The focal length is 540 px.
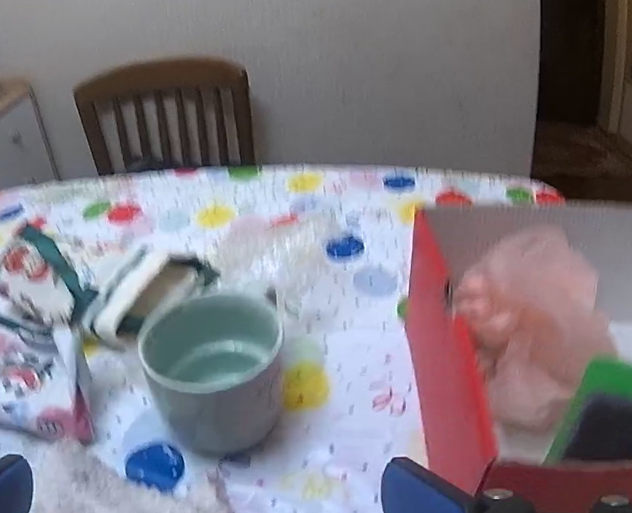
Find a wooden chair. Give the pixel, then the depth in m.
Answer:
(167,114), 1.287 m

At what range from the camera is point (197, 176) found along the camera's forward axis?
0.672 metres

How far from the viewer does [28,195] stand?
679mm

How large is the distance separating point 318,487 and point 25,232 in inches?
13.69

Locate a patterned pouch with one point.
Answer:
[48, 277]

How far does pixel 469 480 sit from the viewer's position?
0.215 m

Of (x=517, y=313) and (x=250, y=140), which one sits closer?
(x=517, y=313)

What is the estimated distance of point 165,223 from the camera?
0.578 m

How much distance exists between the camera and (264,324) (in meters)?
0.332

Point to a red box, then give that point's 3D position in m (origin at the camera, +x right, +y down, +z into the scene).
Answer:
(448, 378), at (0.071, 0.062, 0.274)

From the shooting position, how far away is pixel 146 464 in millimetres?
312

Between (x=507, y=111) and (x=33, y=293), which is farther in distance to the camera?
(x=507, y=111)

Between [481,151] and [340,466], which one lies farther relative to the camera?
[481,151]

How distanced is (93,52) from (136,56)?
0.363ft

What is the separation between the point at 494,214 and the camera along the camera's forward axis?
364mm

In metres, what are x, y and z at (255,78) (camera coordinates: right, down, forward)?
(-0.131, -0.435, 1.262)

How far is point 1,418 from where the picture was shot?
1.063 feet

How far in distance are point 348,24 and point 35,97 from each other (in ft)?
2.660

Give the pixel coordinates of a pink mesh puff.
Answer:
(538, 313)

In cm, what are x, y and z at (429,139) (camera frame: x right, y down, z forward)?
(29.6, -30.3, 135.5)

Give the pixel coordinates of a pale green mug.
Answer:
[215,371]
